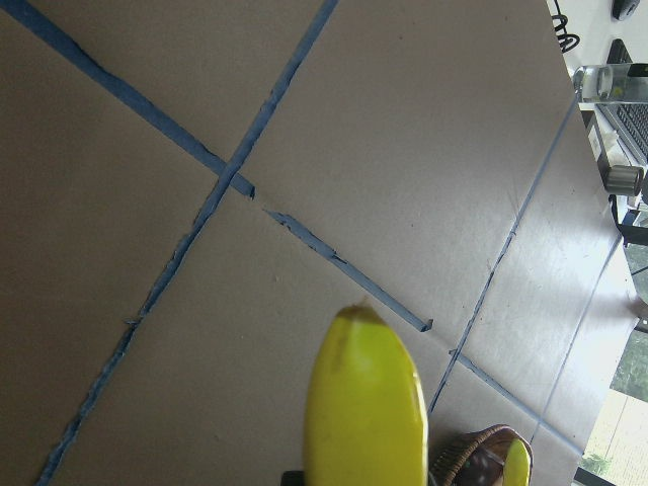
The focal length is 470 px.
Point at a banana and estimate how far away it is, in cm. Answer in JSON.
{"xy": [366, 427], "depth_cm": 15.1}
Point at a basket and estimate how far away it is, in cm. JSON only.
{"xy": [496, 439], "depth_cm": 61.2}
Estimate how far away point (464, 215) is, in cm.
52.3
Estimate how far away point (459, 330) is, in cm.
56.9
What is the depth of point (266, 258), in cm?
34.8
